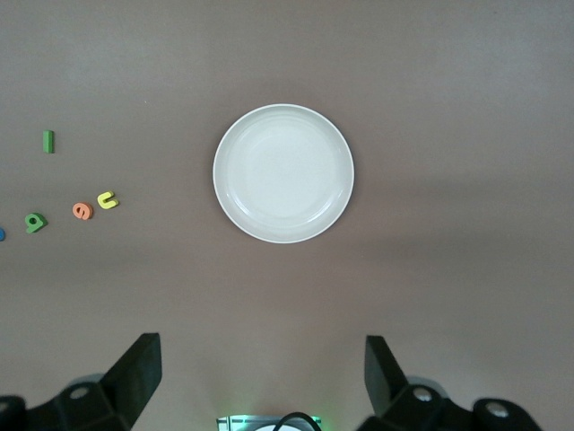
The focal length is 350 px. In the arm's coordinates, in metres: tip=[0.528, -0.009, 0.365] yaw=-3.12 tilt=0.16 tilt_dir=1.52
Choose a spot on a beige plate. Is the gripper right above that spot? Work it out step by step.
Beige plate: at (284, 173)
Going straight down, the gripper lands at: (281, 189)
Offset right in the picture ≈ 0.005 m
Offset up in the picture ≈ 0.023 m
Picture right, in the arm's axes = (cos(yaw), sin(yaw)) = (cos(-3.12), sin(-3.12)) = (-1.000, -0.022)
Picture up, in the arm's axes = (-sin(yaw), cos(yaw)) = (0.022, -1.000)
Move = offset right * picture right + offset up * picture up = 0.005 * (-1.000, -0.022) + 0.023 * (0.022, -1.000) = (-0.004, -0.023) m
Goal = tip + move = (0.528, -0.009) + (-0.004, -0.023) = (0.524, -0.032) m
Length of the move = sqrt((-0.004)^2 + (-0.023)^2) = 0.023 m
Lined up (within 0.02 m)? 0.023 >= 0.02, so no
